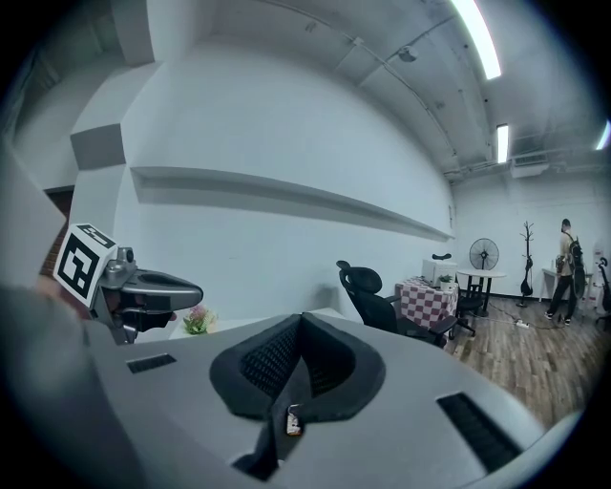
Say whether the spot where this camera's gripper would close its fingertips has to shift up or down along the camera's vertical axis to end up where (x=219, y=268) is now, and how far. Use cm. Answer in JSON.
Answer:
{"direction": "down", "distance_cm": 9.7}

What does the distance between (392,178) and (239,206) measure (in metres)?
1.448

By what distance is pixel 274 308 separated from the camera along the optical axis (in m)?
0.869

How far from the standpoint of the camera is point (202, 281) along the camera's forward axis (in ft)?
2.256

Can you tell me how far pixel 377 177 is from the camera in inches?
45.06

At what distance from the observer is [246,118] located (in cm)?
66.4

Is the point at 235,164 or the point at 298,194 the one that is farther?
the point at 298,194

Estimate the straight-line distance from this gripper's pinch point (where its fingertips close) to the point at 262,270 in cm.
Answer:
78.2

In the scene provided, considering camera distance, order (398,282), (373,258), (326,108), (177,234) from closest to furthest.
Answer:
1. (177,234)
2. (326,108)
3. (373,258)
4. (398,282)

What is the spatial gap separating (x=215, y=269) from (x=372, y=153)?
5.095 ft

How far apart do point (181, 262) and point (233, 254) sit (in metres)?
0.293

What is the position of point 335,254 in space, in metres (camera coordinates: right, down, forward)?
(0.243, 0.096, 1.083)

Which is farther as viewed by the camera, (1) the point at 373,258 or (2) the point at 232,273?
(1) the point at 373,258

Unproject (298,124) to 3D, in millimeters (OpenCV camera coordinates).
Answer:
(-36, -787, 810)

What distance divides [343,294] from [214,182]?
1.206 m

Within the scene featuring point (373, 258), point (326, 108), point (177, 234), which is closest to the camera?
point (177, 234)

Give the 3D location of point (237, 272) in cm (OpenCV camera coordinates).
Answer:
(-38.2, 17.7, 77.5)

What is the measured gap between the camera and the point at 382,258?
4.444 ft

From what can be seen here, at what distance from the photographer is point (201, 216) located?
69.2 centimetres

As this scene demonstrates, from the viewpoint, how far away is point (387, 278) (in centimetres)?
140.0

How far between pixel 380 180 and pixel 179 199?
1.514 metres

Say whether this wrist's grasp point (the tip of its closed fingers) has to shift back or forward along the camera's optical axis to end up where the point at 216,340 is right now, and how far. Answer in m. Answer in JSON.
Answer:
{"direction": "back", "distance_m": 0.049}

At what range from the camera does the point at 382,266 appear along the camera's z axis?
4.450 feet

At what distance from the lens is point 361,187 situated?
1.034 metres

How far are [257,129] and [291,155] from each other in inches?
10.14

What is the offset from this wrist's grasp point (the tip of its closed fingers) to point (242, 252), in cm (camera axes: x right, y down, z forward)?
(-34.8, 0.8, 68.3)

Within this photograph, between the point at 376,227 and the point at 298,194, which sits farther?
the point at 376,227
